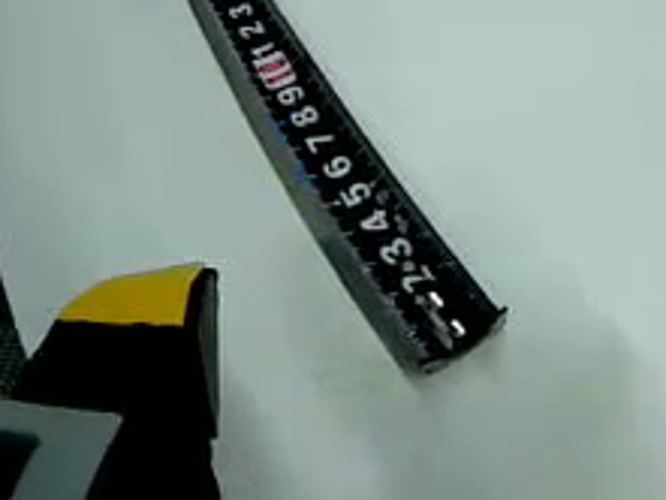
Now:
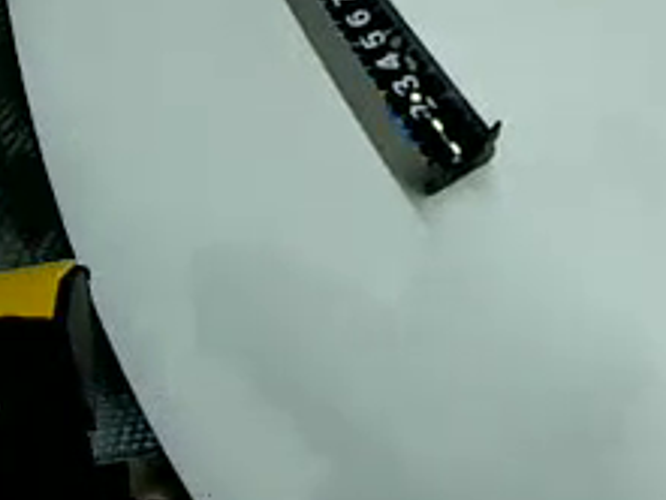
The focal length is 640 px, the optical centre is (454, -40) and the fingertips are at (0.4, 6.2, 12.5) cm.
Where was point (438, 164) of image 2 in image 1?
[433, 340]
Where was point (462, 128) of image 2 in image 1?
[465, 305]
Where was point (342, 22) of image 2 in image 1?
[317, 174]
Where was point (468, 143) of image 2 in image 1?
[472, 322]
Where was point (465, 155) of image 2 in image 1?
[468, 334]
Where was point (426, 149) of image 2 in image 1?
[421, 332]
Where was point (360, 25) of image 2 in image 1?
[339, 176]
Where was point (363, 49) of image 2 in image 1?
[343, 208]
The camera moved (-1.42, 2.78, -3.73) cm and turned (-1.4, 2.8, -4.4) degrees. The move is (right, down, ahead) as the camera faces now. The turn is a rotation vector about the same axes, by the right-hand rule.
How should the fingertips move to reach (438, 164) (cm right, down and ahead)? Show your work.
Match in image 1: (433, 340)
Lens distortion: too large to triangulate
Depth ≈ 18.2 cm
Right of the camera ≈ -0.5 cm
Down from the camera ≈ 6.0 cm
Offset = (right, down, depth) − fingertips = (-0.5, 6.0, 18.2) − (0.4, 6.2, 12.5) = (-0.9, -0.2, 5.7) cm
Would the fingertips close on that exact spot? no
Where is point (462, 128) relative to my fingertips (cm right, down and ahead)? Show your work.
Match in image 1: (465, 305)
Lens distortion: too large to triangulate
Depth ≈ 18.8 cm
Right of the camera ≈ 0.3 cm
Down from the camera ≈ 5.1 cm
Offset = (right, down, depth) − fingertips = (0.3, 5.1, 18.8) − (0.4, 6.2, 12.5) = (-0.1, -1.1, 6.3) cm
Would the fingertips close on that exact spot? no
